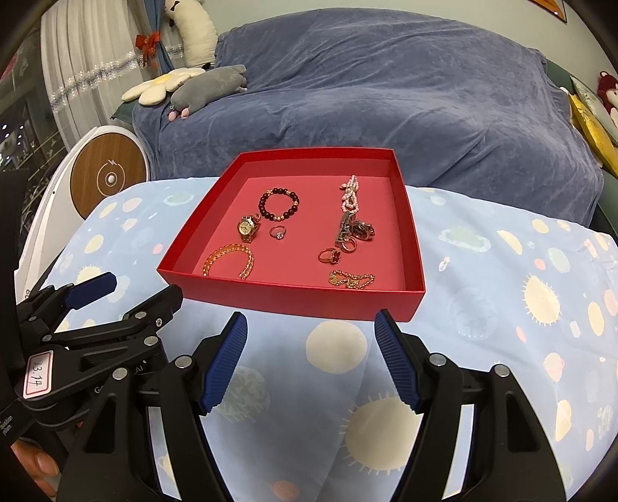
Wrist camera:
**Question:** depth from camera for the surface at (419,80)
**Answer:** 75.9 cm.

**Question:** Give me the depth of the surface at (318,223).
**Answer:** 28.9 cm.

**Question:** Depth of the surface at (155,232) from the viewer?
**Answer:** 32.2 cm.

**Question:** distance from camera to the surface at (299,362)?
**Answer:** 18.0 cm.

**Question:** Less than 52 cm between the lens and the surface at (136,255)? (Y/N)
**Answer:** Y.

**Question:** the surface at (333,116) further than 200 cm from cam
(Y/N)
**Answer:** N.

